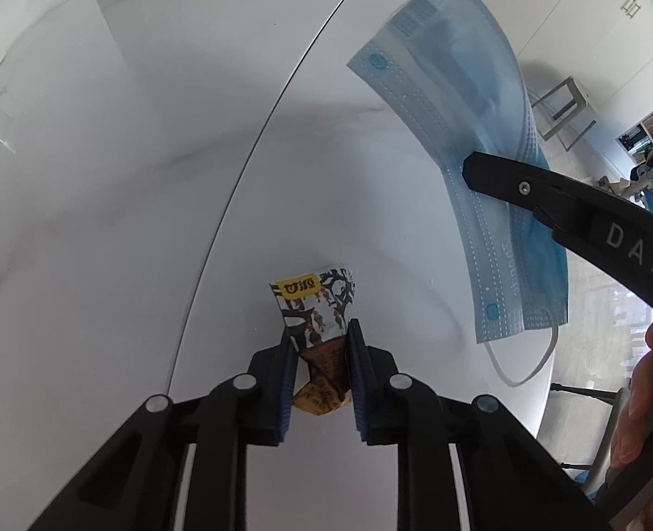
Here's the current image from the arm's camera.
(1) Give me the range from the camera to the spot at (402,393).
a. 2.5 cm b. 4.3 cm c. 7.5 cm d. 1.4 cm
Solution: c
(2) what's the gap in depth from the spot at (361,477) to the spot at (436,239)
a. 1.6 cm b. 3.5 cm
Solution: b
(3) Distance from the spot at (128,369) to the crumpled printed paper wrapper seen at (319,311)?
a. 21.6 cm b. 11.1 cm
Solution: b
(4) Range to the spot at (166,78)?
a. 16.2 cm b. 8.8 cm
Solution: a
